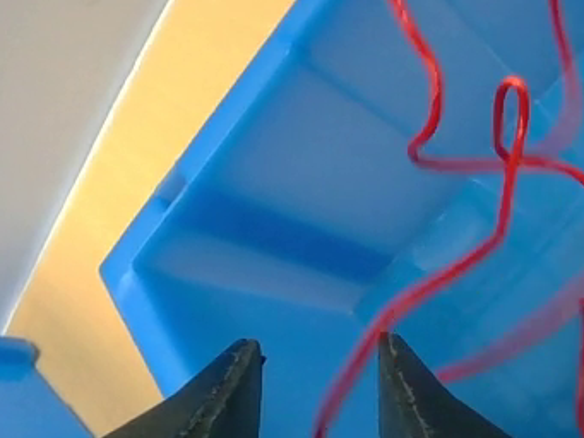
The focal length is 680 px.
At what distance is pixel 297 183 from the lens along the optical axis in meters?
0.217

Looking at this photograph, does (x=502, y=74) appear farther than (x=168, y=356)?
Yes

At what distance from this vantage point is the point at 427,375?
115 millimetres

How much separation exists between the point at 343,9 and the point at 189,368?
0.343 feet

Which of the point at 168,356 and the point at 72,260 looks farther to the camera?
the point at 72,260

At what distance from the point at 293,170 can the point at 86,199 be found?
0.819ft

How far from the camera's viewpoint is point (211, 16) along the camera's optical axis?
1.293ft

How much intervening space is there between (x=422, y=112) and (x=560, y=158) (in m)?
0.057

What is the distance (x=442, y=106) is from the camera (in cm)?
22.7

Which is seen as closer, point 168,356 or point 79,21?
point 168,356

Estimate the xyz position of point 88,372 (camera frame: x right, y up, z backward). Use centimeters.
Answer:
(-11.5, -8.7, -38.5)

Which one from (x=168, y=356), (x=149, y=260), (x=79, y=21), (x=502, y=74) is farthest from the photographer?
(x=79, y=21)

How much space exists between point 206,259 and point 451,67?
0.099 metres

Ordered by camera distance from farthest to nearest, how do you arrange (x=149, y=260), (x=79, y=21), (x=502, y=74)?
(x=79, y=21)
(x=502, y=74)
(x=149, y=260)

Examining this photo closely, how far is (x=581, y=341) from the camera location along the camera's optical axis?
21.9 centimetres

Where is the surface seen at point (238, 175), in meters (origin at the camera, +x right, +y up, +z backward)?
(-0.015, 0.013, -0.203)

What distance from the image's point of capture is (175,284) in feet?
0.677

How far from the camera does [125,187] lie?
0.405m

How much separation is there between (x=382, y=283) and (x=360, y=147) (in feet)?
0.232

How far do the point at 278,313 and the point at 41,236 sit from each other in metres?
0.266

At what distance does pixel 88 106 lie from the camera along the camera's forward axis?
0.425m

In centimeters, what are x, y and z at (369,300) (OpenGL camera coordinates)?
(3.1, -3.3, -27.2)

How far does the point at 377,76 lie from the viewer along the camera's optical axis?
0.673ft
